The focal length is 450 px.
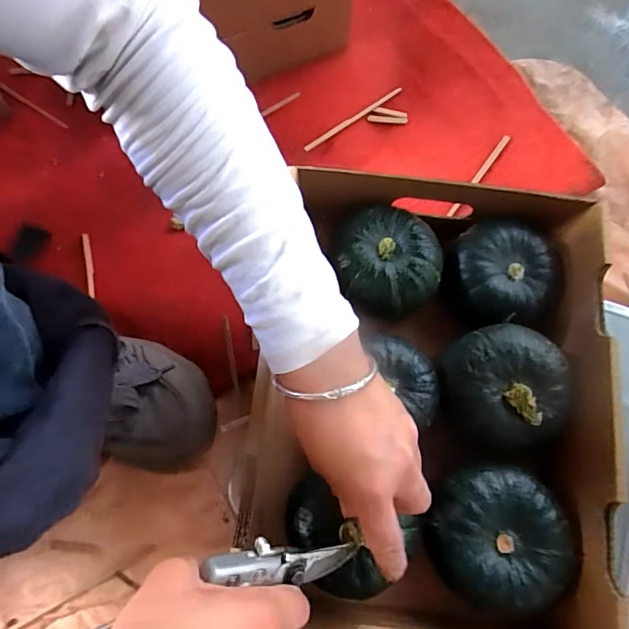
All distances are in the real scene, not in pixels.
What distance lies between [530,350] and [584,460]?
0.088 metres

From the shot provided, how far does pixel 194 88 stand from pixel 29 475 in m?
0.213

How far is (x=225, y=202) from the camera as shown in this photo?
9.50 inches

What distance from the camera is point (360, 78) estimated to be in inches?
23.99

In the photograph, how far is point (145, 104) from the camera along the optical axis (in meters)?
0.228

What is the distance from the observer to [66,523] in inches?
18.37

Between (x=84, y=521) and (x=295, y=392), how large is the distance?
0.353 metres

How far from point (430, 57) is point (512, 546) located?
22.41 inches

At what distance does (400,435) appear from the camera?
0.862 feet

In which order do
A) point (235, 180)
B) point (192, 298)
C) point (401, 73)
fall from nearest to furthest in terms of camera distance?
point (235, 180) → point (192, 298) → point (401, 73)

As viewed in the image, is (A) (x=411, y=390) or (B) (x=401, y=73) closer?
(A) (x=411, y=390)

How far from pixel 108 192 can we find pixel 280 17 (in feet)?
0.972

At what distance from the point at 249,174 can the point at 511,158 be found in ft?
1.353

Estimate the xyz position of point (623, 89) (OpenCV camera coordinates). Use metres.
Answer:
(0.425, -0.310, 0.624)

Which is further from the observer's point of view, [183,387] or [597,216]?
[183,387]

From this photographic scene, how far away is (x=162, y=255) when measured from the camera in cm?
54.9

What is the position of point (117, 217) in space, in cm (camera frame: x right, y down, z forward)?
(-24.0, -11.8, 55.4)

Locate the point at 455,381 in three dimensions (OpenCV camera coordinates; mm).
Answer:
(109, 52, 351)

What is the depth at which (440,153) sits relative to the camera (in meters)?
0.559

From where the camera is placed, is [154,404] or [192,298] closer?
[154,404]

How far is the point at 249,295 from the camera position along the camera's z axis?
0.254 meters

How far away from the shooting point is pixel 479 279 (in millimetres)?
371

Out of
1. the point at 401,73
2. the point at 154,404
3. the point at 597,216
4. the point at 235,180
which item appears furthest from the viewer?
the point at 401,73
